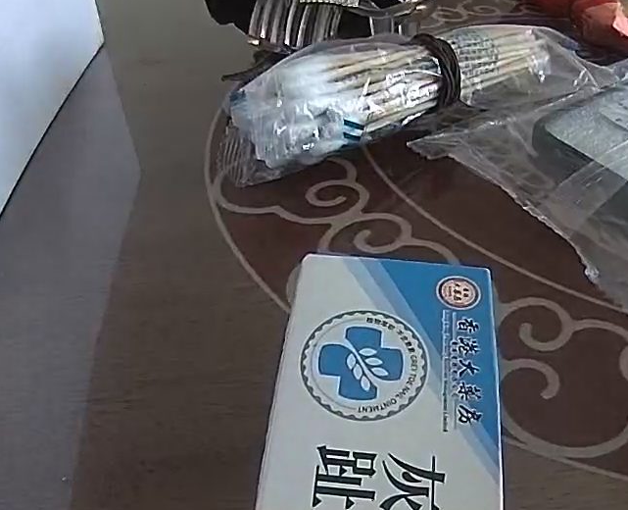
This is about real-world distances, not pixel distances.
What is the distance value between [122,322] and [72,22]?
20.7cm

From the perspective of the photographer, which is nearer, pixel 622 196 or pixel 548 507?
pixel 548 507

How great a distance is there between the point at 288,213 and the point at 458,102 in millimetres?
74

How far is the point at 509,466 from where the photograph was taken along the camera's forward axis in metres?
0.121

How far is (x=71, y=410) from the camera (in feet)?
0.476

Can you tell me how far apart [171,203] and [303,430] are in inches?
4.80

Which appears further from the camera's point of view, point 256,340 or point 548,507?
point 256,340

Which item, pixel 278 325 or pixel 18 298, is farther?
pixel 18 298

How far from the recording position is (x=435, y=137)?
0.683 ft

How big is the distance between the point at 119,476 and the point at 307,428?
0.056 meters

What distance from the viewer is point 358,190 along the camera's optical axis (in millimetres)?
198

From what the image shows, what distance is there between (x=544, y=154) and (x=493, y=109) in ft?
0.098

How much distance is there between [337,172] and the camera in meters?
0.207

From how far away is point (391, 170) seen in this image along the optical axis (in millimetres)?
206

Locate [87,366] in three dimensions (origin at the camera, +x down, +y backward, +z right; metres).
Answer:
(0.028, -0.155, -0.062)

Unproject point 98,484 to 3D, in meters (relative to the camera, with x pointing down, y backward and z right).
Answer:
(0.051, -0.129, -0.052)

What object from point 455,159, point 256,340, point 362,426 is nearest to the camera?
point 362,426

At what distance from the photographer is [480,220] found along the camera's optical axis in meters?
0.182

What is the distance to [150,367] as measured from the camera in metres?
0.153

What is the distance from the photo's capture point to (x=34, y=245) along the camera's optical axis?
19.9cm

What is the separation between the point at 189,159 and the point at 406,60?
8.6cm

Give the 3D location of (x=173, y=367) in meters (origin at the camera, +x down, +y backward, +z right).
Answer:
(0.028, -0.152, -0.037)

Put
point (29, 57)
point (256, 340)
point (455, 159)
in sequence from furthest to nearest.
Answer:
point (29, 57) > point (455, 159) > point (256, 340)
